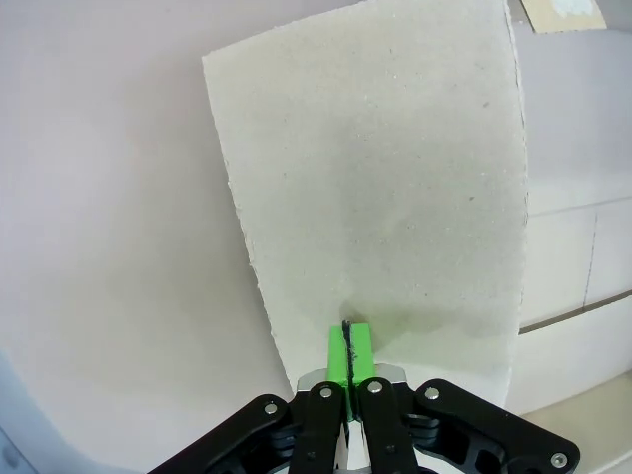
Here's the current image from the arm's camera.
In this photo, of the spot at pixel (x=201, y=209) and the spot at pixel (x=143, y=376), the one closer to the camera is the spot at pixel (x=201, y=209).
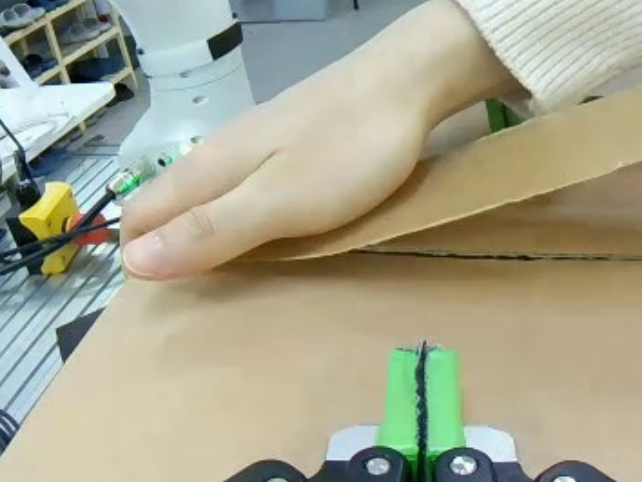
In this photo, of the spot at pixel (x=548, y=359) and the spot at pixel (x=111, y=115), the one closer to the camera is the spot at pixel (x=548, y=359).
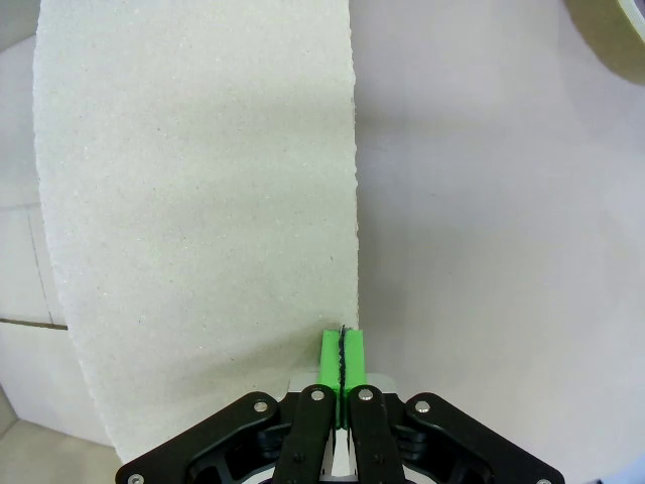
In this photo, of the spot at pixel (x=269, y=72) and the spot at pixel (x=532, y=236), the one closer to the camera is the spot at pixel (x=269, y=72).
